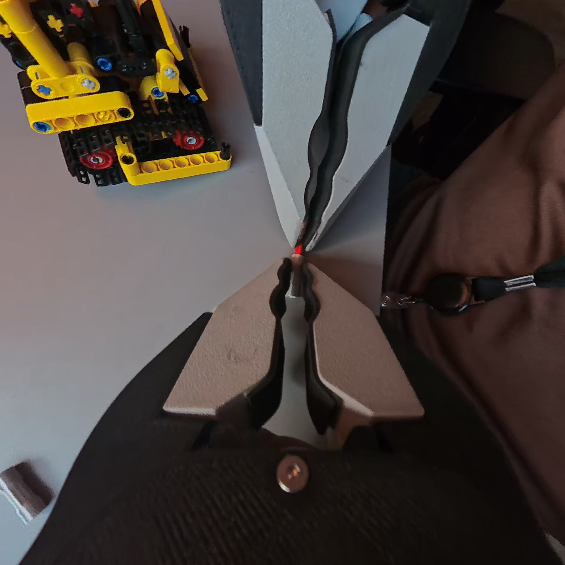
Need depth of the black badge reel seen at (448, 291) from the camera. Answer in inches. 7.1 inches
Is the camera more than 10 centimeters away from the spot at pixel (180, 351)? no
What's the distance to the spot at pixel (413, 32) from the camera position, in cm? 9.8 centimeters
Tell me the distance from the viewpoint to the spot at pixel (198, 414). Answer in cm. 6.4 centimeters
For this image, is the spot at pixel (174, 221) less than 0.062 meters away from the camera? no
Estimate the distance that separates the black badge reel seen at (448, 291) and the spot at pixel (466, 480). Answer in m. 0.158 meters
